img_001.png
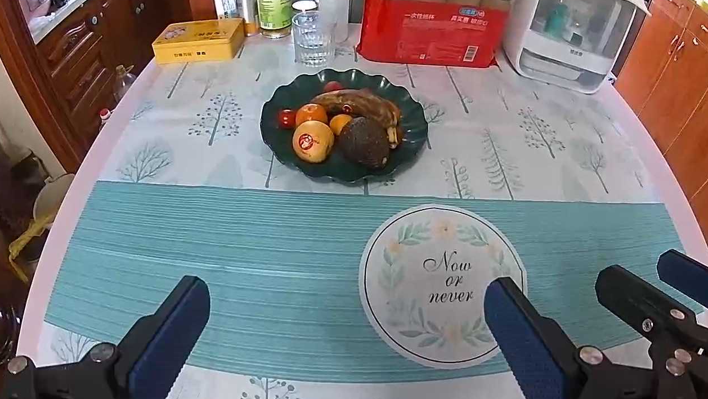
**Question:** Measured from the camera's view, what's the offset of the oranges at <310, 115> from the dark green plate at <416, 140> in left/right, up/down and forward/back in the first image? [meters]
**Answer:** left by 0.147, up by 0.036, back by 0.002

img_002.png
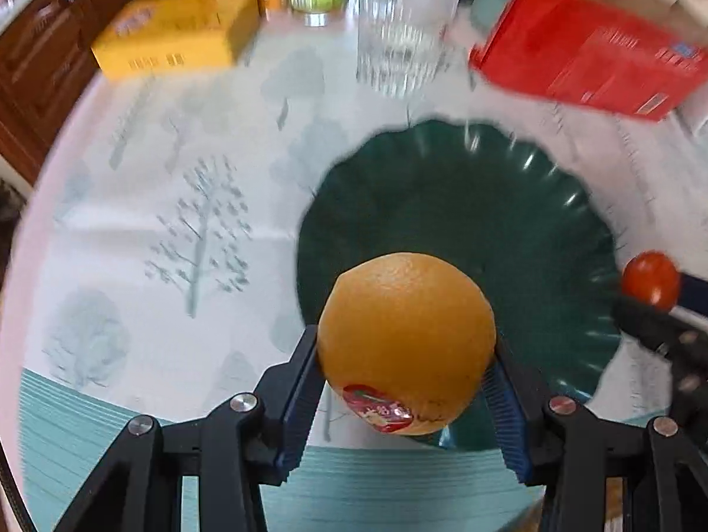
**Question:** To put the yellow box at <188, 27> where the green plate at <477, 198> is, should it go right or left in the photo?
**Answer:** right

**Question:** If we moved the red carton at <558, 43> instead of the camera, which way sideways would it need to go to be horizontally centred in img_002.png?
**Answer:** left

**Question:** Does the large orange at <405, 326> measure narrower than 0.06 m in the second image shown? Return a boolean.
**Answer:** True

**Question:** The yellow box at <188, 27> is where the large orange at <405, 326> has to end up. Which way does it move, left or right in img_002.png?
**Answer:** left

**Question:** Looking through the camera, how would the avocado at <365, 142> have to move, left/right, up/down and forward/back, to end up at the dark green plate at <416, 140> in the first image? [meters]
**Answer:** right by 0.075, up by 0.009, forward by 0.051

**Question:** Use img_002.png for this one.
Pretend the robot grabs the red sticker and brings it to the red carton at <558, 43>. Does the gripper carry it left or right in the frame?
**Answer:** right

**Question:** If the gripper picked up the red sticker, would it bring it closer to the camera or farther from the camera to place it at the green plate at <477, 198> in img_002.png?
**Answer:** farther

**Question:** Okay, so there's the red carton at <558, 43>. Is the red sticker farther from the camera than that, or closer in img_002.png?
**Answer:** closer

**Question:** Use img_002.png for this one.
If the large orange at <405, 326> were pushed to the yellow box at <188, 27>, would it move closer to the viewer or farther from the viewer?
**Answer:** farther

